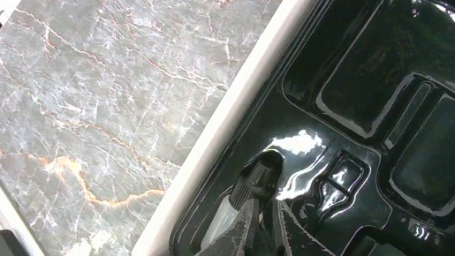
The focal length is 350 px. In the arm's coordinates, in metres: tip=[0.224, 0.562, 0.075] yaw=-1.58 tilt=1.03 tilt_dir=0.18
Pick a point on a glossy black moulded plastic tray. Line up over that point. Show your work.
Glossy black moulded plastic tray: pixel (405, 113)
Spot straight below the gripper: (296, 208)
Offset right in the image ≈ 0.062 m
Offset up in the image ≈ 0.048 m
Image right, in the arm's axes = (cos(yaw), sin(yaw)) = (cos(-1.58), sin(-1.58)) = (-0.009, -1.000)
Image up, in the arm's axes = (-sin(yaw), cos(yaw)) = (1.000, -0.009)
Move = offset right × image right + offset up × image up = 0.062 × (-0.009, -1.000) + 0.048 × (1.000, -0.009) = (0.047, -0.062) m
Target = tip + move = (0.224, 0.562) + (0.047, -0.062) = (0.271, 0.500) m
Length of the move = √(0.047² + (-0.062)²) = 0.078 m
Lined up already (within 0.02 m)? 0.078 ≥ 0.02, so no
